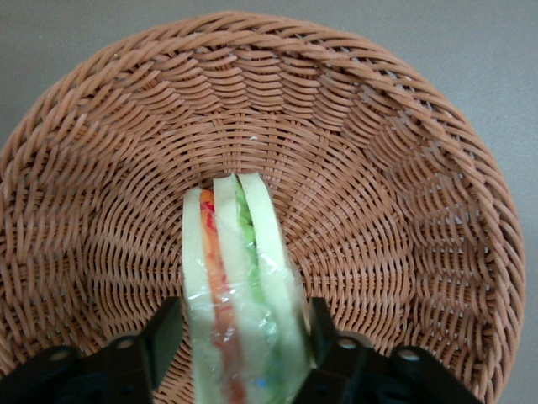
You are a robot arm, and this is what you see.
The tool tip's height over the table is 6 centimetres.
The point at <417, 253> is 2 centimetres above the table.
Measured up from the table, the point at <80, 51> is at 0 centimetres.
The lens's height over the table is 22 centimetres.
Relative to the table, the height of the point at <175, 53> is 5 centimetres.
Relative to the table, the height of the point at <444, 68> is 0 centimetres.
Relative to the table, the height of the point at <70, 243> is 2 centimetres.
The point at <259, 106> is 2 centimetres above the table.
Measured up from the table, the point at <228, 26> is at 5 centimetres.
